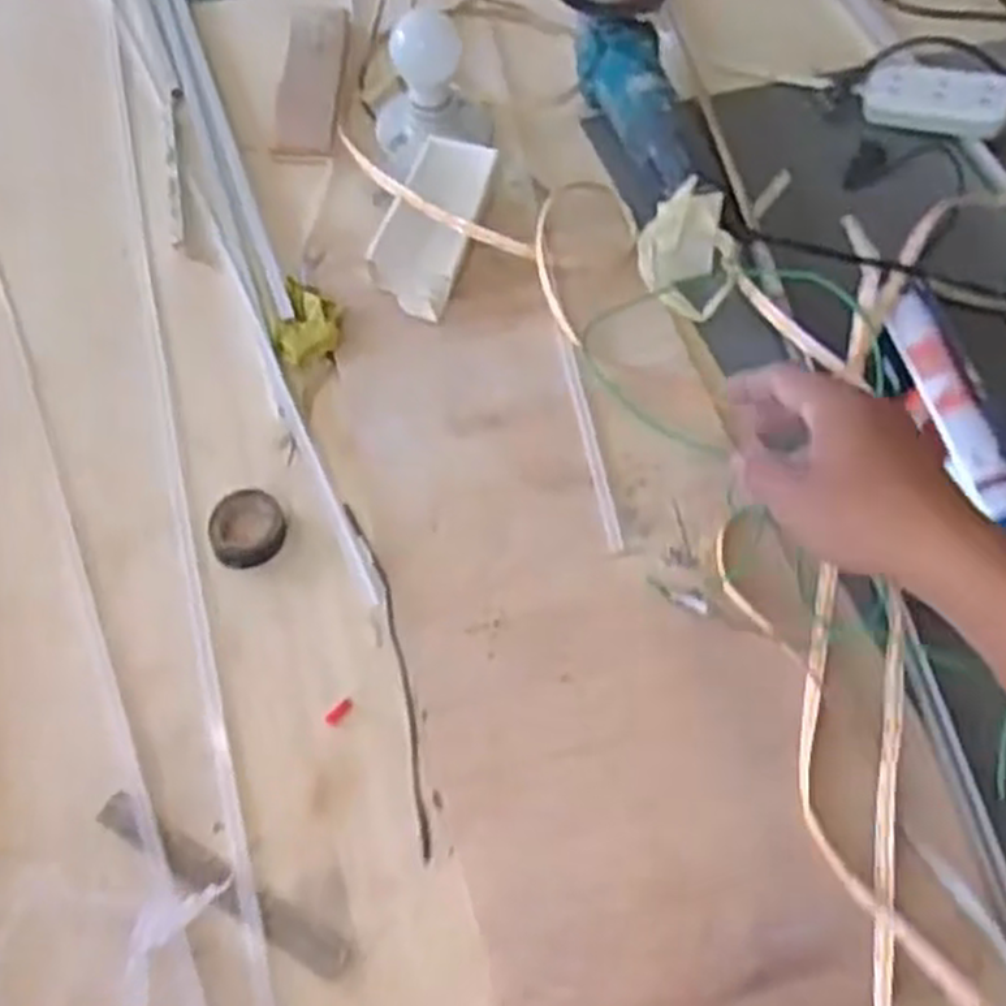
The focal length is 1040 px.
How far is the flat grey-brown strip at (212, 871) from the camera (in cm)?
59.1
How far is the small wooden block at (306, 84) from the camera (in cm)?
93.4
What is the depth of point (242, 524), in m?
0.69
